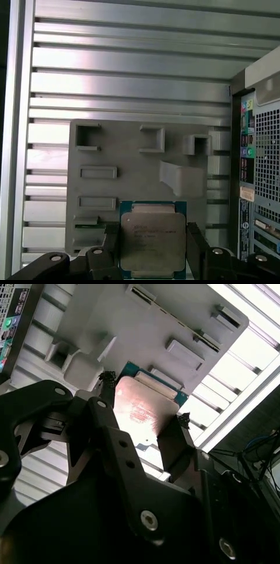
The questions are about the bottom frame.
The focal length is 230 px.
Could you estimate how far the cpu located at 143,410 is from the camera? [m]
Around 0.146 meters.
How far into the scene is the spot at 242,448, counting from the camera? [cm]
Around 143.9 centimeters.
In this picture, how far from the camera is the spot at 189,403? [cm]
Around 38.2 centimeters.
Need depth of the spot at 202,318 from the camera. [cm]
Around 31.1 centimeters.
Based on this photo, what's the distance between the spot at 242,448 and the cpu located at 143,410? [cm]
Around 144.0 centimeters.
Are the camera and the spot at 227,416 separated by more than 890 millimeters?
No.
